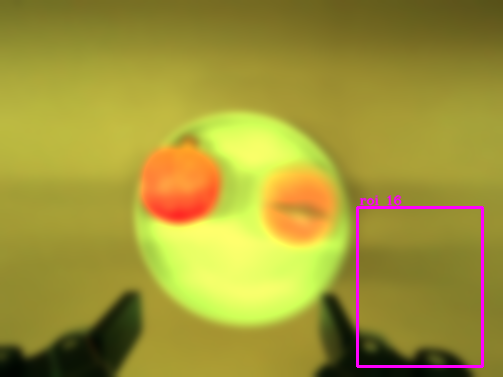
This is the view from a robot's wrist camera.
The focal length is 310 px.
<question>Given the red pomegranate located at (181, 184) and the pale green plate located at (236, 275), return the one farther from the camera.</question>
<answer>the pale green plate</answer>
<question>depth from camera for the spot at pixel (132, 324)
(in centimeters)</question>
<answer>~13.9 centimetres</answer>
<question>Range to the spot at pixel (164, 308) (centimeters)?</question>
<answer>~37.1 centimetres</answer>
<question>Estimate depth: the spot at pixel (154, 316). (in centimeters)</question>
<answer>~37.4 centimetres</answer>
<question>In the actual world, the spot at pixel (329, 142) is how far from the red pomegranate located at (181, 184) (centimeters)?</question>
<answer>~16.0 centimetres</answer>
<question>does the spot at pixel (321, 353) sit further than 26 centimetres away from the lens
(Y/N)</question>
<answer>Y</answer>
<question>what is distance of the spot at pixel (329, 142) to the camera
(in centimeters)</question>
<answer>~32.4 centimetres</answer>
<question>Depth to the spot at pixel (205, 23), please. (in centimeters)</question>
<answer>~32.6 centimetres</answer>
